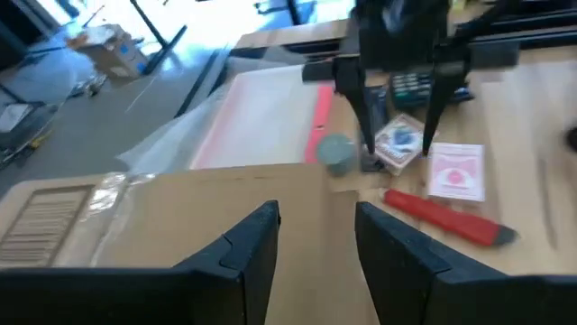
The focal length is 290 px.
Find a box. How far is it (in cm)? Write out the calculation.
Pixel: (103, 41)
Edge pixels: (86, 29), (141, 74)
Span in pixels = sqrt((141 - 86)^2 + (74 - 29)^2) = 71 px
Real span ≈ 61.5 cm
Distance = focal length * real span / span in pixels = 290 * 61.5 / 71 = 251.2 cm
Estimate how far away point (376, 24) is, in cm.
25.1
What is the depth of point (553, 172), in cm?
38.6
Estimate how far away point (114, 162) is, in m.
2.026
